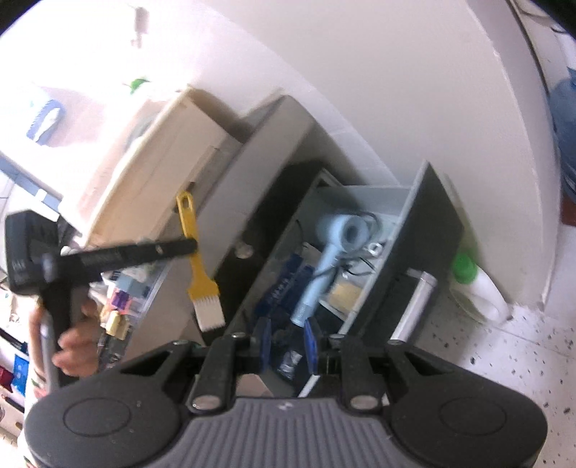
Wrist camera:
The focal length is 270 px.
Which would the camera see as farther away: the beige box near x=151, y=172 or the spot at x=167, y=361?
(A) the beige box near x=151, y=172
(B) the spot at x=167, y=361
A
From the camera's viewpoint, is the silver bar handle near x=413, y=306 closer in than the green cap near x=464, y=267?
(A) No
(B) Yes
B
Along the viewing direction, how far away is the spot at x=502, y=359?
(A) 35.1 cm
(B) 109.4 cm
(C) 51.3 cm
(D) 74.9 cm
C
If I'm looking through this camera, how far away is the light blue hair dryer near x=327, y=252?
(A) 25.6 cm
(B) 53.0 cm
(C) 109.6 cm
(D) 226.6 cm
B
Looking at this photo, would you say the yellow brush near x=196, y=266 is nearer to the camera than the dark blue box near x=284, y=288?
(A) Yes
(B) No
A
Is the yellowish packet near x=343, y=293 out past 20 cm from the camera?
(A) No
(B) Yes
B
